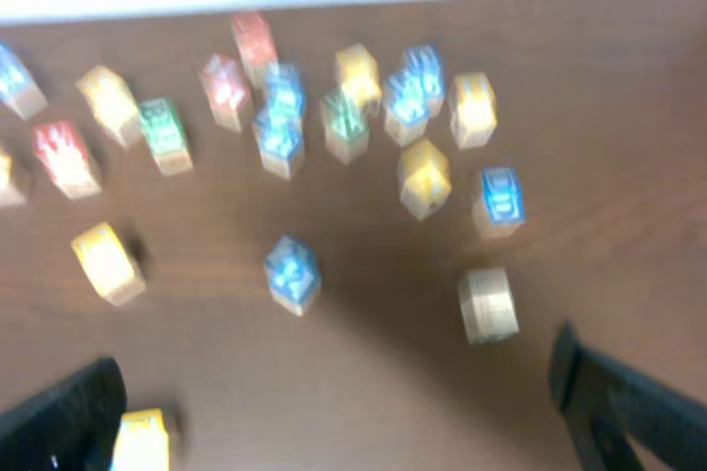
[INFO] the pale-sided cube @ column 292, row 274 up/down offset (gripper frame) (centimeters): down 9.1
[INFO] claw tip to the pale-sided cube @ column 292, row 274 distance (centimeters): 23.1
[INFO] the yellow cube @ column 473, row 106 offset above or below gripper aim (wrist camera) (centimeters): up 1.4
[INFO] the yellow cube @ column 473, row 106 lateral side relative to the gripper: right
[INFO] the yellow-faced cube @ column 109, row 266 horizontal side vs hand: left
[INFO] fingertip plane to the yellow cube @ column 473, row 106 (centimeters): 34.3
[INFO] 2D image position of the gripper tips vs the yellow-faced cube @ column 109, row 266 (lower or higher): lower
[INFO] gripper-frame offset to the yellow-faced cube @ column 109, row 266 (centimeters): left 17.1; down 8.6; forward 21.0
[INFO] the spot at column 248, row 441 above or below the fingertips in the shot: below
